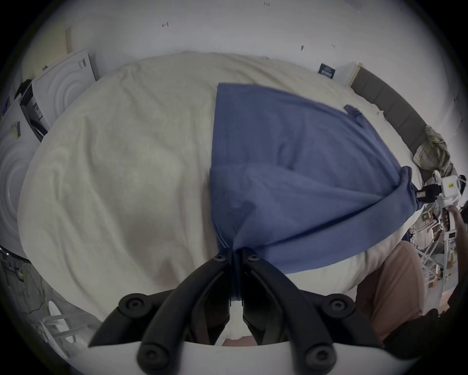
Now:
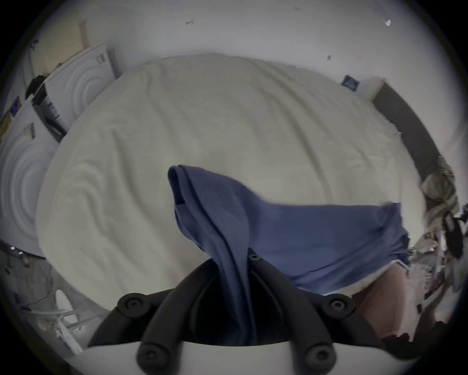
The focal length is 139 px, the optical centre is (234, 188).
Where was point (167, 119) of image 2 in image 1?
[134, 98]
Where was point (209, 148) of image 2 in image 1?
[170, 110]
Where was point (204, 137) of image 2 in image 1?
[166, 103]
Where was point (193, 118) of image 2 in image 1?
[158, 92]
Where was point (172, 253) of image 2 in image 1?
[113, 219]
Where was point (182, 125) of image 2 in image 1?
[147, 99]
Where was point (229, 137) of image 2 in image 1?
[192, 100]
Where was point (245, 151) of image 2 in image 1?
[209, 108]
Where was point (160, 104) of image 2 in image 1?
[130, 89]
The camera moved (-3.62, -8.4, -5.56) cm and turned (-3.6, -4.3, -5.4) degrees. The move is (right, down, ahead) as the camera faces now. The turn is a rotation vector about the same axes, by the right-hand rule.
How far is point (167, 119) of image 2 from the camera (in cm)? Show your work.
Match in image 1: (134, 98)
Lens distortion: too large to triangulate
Depth: about 28.3 cm
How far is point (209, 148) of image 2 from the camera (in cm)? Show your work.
Match in image 1: (170, 110)
Lens distortion: too large to triangulate
Depth: about 26.1 cm
